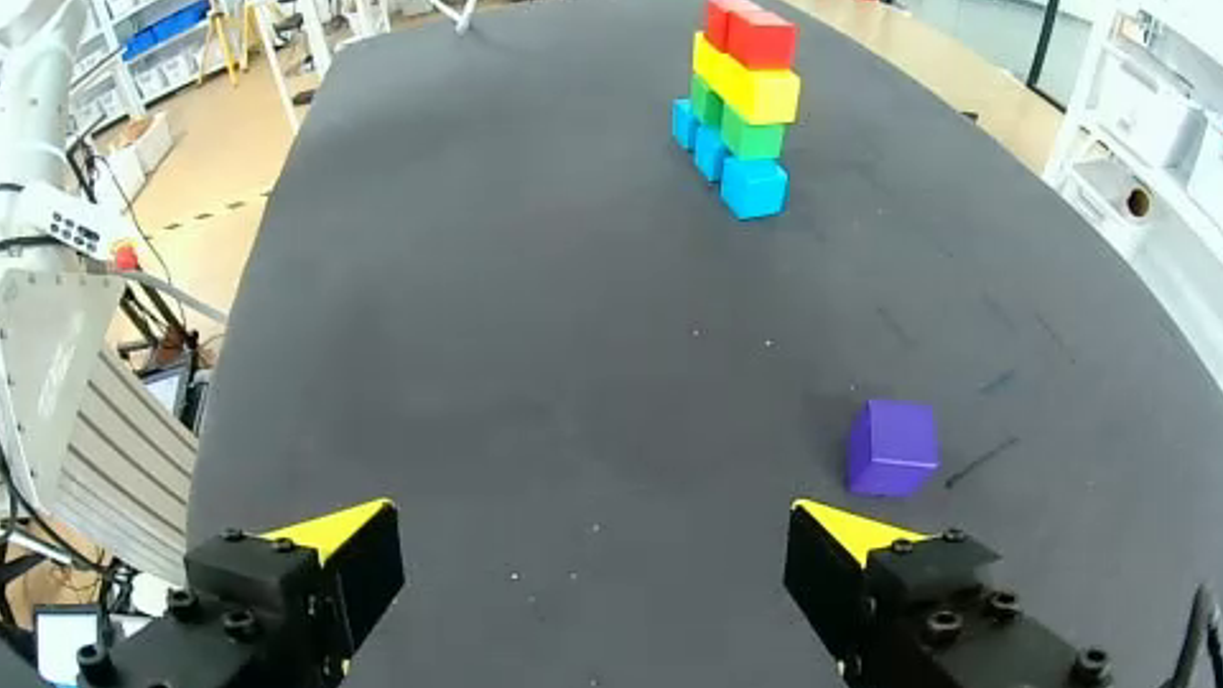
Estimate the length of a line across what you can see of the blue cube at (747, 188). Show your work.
Real size ≈ 4.0 cm
Edge pixels: (722, 188), (786, 188)
Size in the image = 786 − 722 = 64 px
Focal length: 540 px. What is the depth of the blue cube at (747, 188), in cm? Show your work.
Depth = focal length × real size / size in the image = 540 × 4.0 / 64 = 33.8 cm
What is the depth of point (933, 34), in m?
2.820
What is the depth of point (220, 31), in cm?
265.1
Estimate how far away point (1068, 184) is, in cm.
114.5
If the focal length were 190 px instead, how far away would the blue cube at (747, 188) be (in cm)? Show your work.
Depth = focal length × real size / size in the image = 190 × 4.0 / 64 = 11.9 cm
